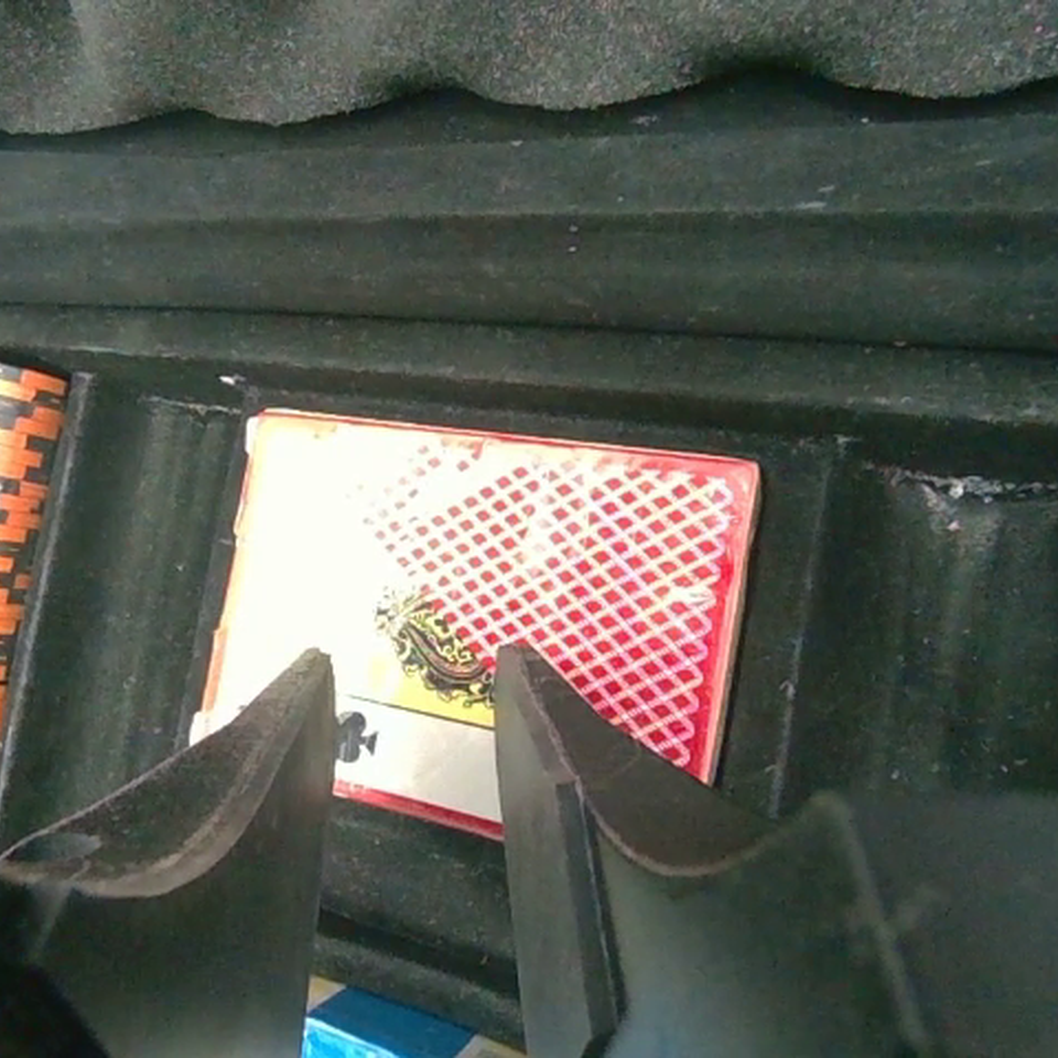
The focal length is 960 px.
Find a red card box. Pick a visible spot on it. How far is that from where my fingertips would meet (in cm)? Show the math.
Where the fingertips would meet: at (415, 661), depth ≈ 14.9 cm
Red card box: at (552, 541), depth ≈ 15.4 cm
Ahead = object depth − fingertip depth = 15.4 − 14.9 = 0.5 cm
Right of the fingertips ≈ 2.2 cm
Down from the fingertips ≈ -1.9 cm
Distance = √(ahead² + right² + down²) = √(0.5² + 2.2² + (-1.9)²) = 2.9 cm
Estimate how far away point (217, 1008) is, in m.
0.062
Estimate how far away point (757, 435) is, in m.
0.149
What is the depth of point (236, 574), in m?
0.178
